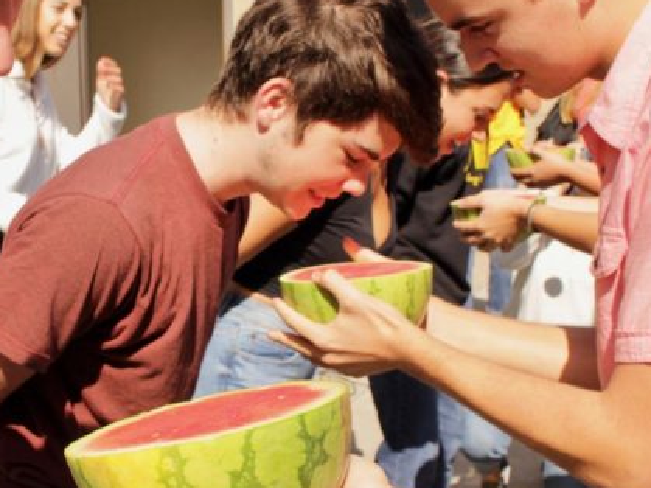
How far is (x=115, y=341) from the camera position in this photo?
2.36 m

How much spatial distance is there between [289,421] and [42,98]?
4.27 meters

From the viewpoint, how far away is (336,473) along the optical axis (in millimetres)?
1956

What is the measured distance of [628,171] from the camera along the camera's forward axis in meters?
2.24

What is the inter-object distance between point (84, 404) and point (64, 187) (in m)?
0.49

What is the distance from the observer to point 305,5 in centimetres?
295

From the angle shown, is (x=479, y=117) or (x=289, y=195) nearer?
(x=289, y=195)

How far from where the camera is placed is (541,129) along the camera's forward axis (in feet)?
29.1

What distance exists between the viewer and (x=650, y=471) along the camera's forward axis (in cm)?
212

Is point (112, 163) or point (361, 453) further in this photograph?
point (361, 453)

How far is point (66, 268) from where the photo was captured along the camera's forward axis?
7.14 feet

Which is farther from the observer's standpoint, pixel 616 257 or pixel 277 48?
pixel 277 48

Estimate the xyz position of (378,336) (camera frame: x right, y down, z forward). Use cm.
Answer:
(13, 22, 264)

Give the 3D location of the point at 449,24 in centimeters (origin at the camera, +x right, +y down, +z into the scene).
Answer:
(30, -53, 270)

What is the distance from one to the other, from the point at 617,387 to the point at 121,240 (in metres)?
1.03

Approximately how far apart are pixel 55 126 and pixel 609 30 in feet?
12.9

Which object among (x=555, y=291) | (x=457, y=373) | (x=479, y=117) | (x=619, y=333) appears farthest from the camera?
(x=555, y=291)

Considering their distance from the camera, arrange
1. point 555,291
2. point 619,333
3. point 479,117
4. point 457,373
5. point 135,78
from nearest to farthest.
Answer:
point 619,333, point 457,373, point 479,117, point 555,291, point 135,78

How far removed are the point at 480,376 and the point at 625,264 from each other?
45 centimetres

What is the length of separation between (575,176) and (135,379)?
132 inches

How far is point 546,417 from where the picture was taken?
7.57ft

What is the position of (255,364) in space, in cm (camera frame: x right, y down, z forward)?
(-25, 43, 390)

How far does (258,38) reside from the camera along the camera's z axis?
9.63 feet
